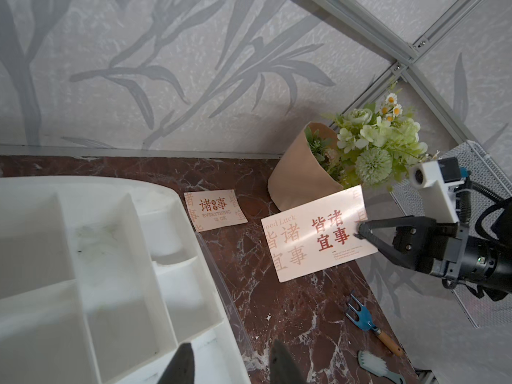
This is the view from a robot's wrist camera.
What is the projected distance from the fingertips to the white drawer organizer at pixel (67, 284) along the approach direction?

Close to 2.1 in.

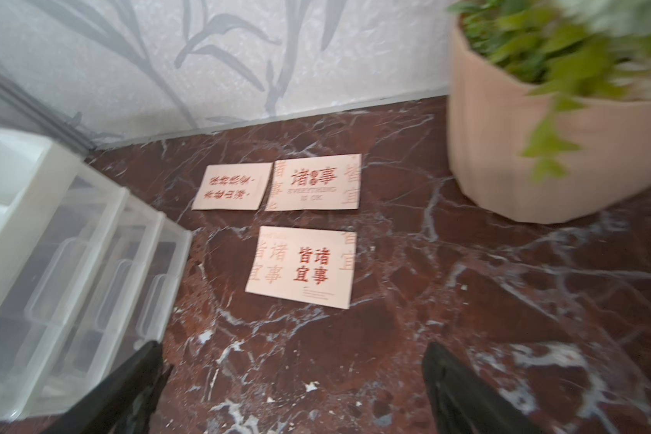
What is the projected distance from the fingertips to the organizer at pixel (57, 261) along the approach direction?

Close to 5.9 in.

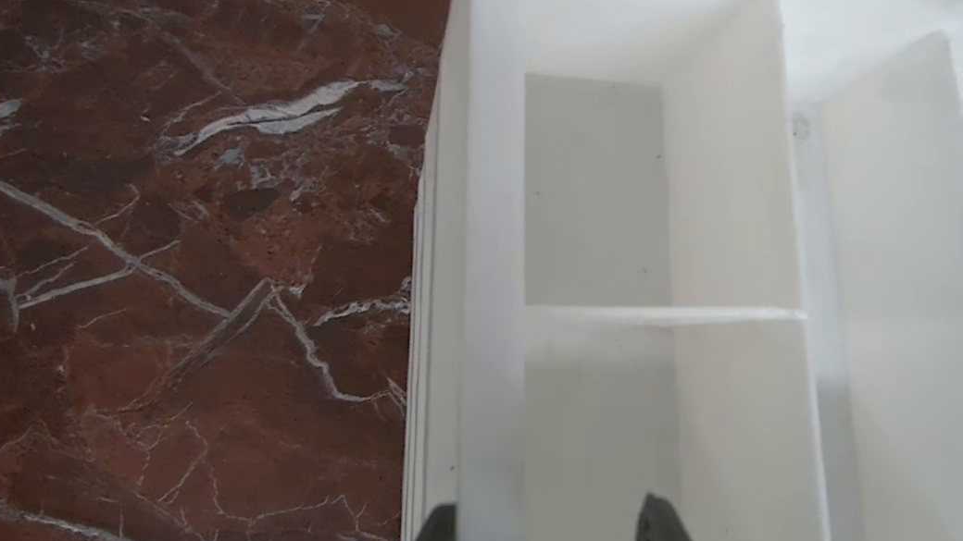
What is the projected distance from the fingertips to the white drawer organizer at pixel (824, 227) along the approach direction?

Close to 3.7 in.

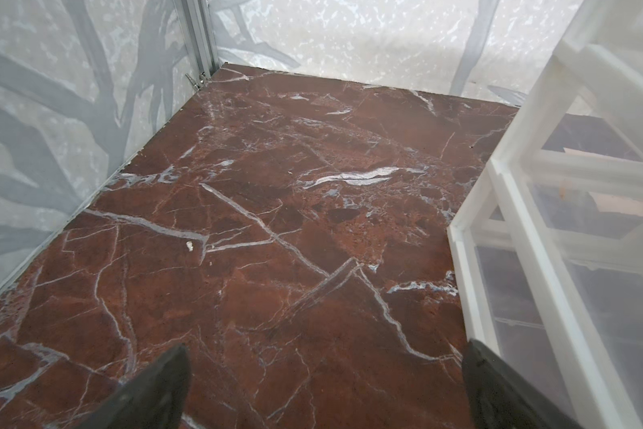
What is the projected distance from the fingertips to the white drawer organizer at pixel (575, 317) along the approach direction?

Close to 0.6 in.

